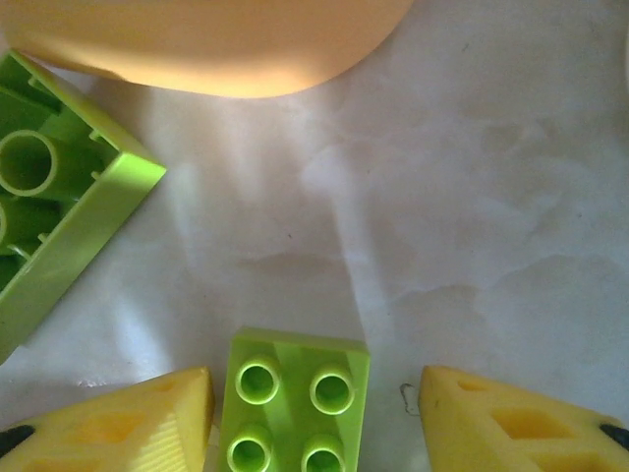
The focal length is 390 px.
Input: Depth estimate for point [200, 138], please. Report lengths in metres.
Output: That's 0.096 metres.
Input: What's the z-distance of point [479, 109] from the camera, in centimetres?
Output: Estimated at 9.3 centimetres.
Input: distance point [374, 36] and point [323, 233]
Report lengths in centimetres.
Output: Approximately 4.8 centimetres.
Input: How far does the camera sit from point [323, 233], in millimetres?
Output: The camera is 94 millimetres from point [323, 233].
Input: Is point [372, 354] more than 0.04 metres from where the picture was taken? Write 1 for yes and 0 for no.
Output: 1
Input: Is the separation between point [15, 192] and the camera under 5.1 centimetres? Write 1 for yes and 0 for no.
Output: 0
